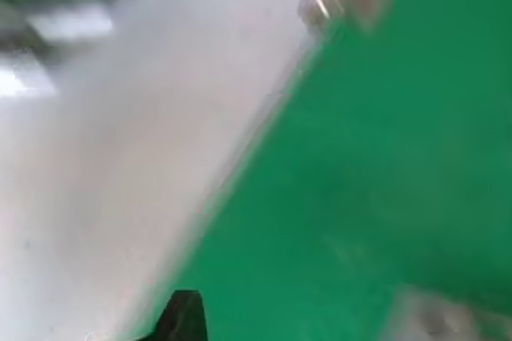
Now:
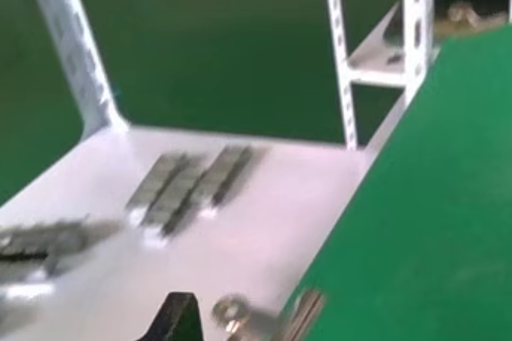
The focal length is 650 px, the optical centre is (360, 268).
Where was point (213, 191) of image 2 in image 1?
out of view
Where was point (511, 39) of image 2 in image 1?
out of view
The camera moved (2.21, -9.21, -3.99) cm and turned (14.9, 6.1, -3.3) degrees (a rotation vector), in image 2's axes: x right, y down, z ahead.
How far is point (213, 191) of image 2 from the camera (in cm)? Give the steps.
In image 1: out of view, so can't triangulate
Estimated depth ~ 65.7 cm
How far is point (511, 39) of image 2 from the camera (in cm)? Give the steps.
In image 1: out of view, so can't triangulate
Estimated depth ~ 68.8 cm
